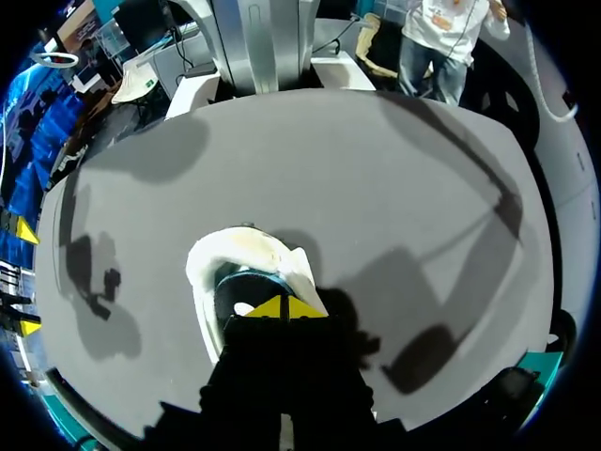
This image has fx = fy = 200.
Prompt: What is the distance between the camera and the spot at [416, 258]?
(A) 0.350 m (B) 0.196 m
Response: (B)

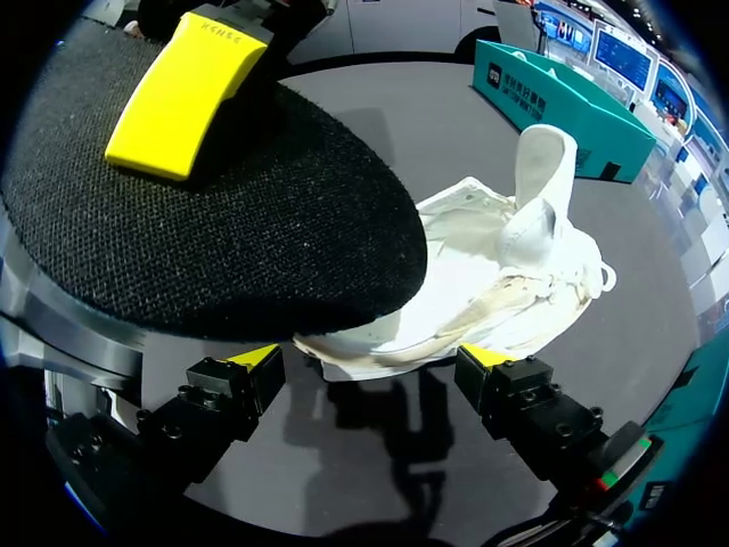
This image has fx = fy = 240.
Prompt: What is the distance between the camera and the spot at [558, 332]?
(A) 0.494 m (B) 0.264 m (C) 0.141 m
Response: (C)

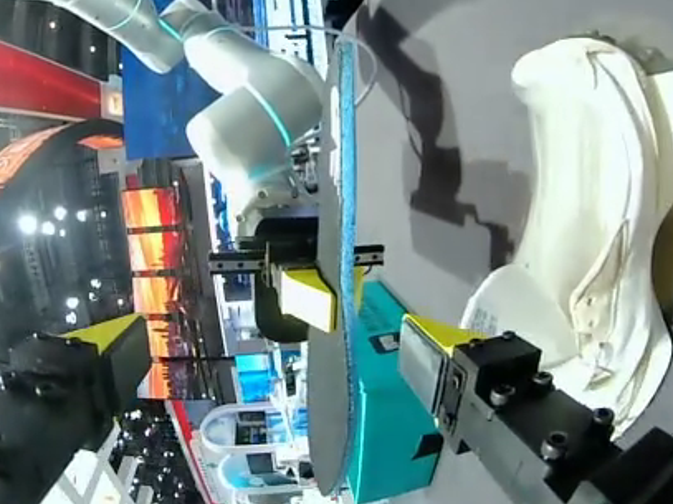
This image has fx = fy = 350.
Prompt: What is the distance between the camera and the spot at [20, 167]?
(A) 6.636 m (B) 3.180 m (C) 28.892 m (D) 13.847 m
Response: (B)

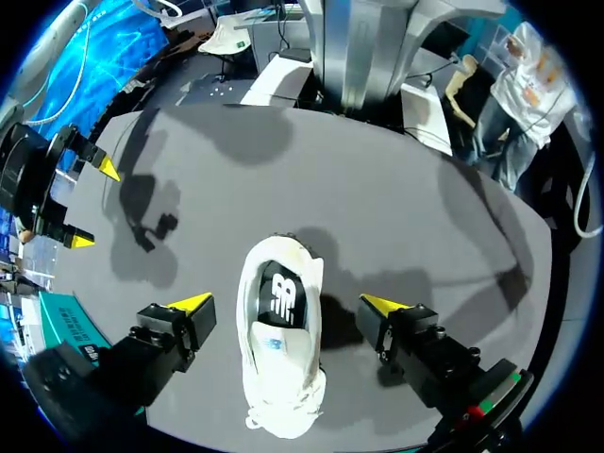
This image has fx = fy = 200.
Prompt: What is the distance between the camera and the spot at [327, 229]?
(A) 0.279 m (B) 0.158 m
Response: (A)

